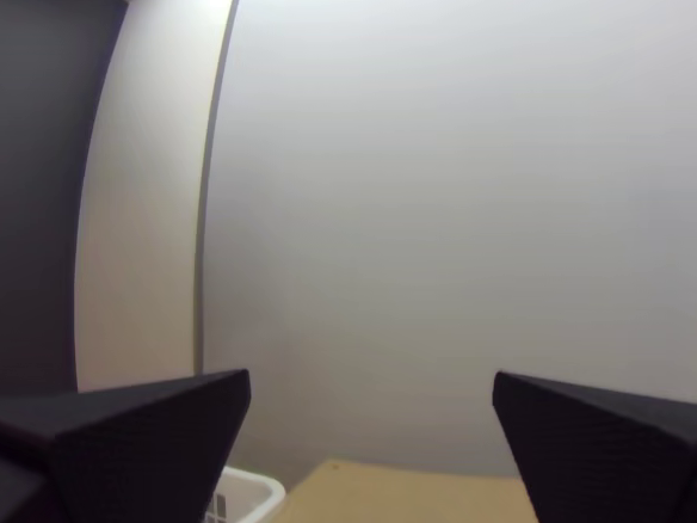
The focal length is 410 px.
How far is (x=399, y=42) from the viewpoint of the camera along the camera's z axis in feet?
2.442

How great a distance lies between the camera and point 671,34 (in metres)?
0.543

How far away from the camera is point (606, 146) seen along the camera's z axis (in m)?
0.592

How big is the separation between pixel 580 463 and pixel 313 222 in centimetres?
72.5

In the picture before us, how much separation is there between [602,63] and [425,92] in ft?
1.157

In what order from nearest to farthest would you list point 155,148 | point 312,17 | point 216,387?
point 216,387 < point 312,17 < point 155,148

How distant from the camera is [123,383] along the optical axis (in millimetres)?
934

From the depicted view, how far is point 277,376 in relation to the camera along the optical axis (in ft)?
2.529

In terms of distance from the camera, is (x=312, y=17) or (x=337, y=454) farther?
(x=312, y=17)

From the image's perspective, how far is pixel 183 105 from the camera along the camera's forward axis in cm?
93.1

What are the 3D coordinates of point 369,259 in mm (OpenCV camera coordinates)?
(37, -3, 726)

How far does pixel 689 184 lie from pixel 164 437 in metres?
0.800

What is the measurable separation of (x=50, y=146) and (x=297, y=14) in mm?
777

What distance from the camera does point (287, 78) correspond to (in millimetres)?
828

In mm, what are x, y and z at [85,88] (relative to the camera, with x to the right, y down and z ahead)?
(-817, -537, 1001)

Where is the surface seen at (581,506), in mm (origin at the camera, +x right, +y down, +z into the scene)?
(45, 47, 60)

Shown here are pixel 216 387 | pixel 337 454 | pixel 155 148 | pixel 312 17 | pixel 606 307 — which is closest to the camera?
pixel 216 387

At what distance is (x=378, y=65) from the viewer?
75.5 cm

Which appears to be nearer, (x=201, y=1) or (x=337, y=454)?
(x=337, y=454)

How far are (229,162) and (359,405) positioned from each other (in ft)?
1.869

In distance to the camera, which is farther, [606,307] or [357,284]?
[357,284]

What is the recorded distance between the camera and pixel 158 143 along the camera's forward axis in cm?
95.0

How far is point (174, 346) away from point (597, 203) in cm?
90.8
